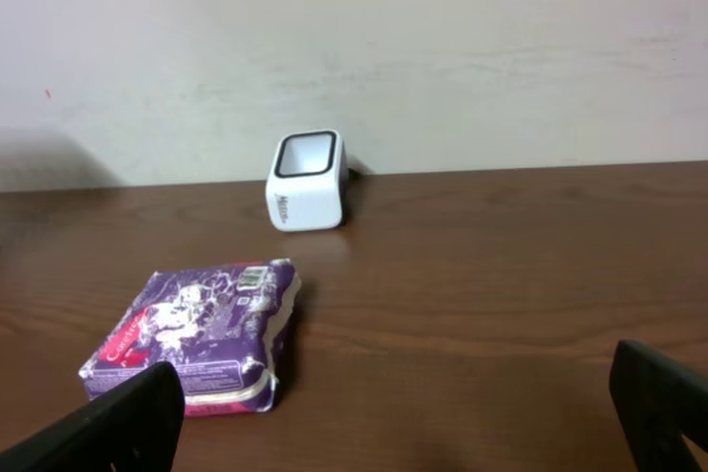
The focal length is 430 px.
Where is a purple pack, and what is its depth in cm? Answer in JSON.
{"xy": [206, 316], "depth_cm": 30.3}
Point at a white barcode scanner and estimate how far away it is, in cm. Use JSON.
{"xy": [307, 176], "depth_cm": 49.4}
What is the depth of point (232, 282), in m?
0.337
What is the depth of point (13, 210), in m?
0.714
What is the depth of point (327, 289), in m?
0.414
